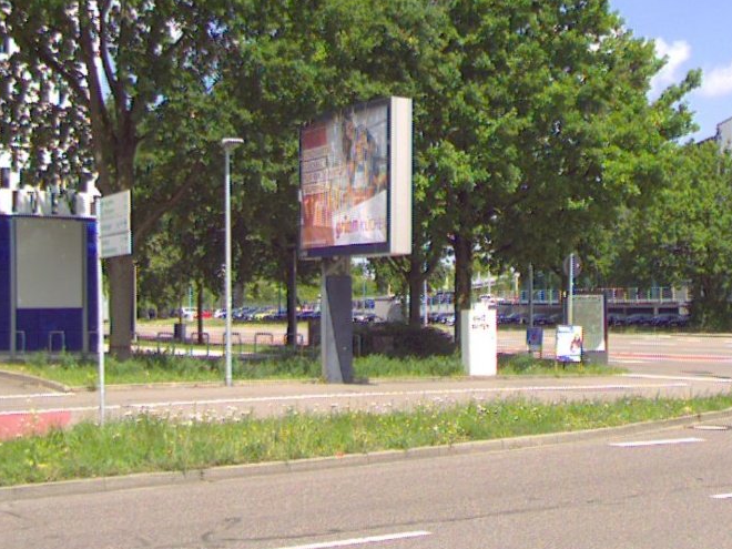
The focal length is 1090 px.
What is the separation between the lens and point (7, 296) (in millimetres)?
31073

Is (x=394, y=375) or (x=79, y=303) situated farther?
(x=79, y=303)

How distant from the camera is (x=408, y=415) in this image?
43.9 ft

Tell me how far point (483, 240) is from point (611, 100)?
5.73 meters

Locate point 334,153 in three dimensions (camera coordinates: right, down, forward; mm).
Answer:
(-643, -2344, 22160)

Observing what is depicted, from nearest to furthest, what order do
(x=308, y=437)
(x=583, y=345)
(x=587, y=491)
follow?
(x=587, y=491) < (x=308, y=437) < (x=583, y=345)

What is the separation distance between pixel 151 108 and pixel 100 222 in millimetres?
12439

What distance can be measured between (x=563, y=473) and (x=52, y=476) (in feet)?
15.6

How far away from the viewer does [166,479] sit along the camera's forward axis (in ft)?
32.9

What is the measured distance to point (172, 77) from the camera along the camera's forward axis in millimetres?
24382

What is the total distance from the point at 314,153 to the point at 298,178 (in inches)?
30.0

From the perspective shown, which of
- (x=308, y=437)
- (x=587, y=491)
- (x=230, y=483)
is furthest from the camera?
(x=308, y=437)

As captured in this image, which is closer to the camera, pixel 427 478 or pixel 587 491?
pixel 587 491

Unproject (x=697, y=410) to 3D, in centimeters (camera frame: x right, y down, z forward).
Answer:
(512, 204, 1699)

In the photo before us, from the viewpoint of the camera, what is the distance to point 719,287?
248ft

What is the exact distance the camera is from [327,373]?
22368 mm

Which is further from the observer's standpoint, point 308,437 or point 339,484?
point 308,437

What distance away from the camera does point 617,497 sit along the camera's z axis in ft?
28.9

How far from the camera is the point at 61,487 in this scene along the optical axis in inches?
388

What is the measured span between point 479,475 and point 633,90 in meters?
26.1

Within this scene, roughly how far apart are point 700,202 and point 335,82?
53.6 metres

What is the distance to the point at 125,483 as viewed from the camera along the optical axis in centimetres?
995

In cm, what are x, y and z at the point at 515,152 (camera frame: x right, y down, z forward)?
(423, -334, 3137)
